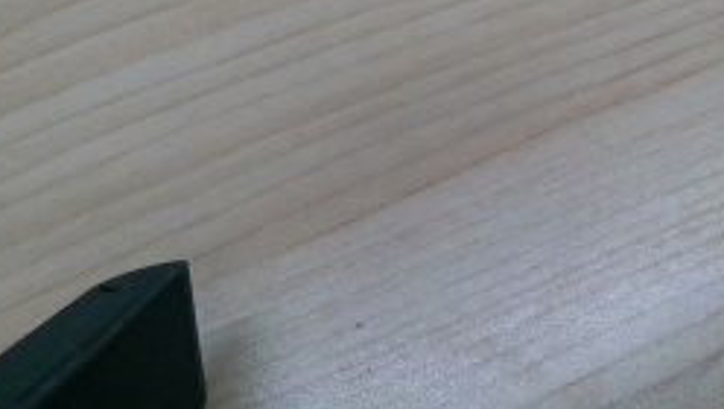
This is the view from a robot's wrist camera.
**Question:** Quick one: depth of the surface at 197,106? Use cm. Answer in a sentence.
**Answer:** It's 11.5 cm away.

**Question:** What's the distance from my viewpoint to the surface at 658,94? Use cm. Tell me briefly.
**Answer:** 10.6 cm, roughly.

**Question:** ok so the surface at 173,290 and the surface at 547,127, which one is further away from the camera in this shot
Tell me briefly.
**Answer:** the surface at 547,127

**Question:** From the viewpoint of this shot, is the surface at 392,179 under 4.8 cm away? (yes/no)
**Answer:** No.

**Question:** What's the z-distance of the surface at 556,270 from the camera? Use cm. Tell me briefly.
**Answer:** Somewhere near 9.2 cm.

**Question:** How far apart, point to point, are the surface at 392,179 and the surface at 643,273? Use cm. Answer in a sentence.
**Answer:** They're about 4.2 cm apart.

**Question:** Need depth of the surface at 643,273 from the camera. Use cm. Answer in a sentence.
**Answer:** Its depth is about 9.0 cm.

**Question:** Not the pixel distance, the real one: how far is the surface at 547,127 from the surface at 197,106? Use cm. Tell me briefly.
**Answer:** Looks like 6.0 cm.

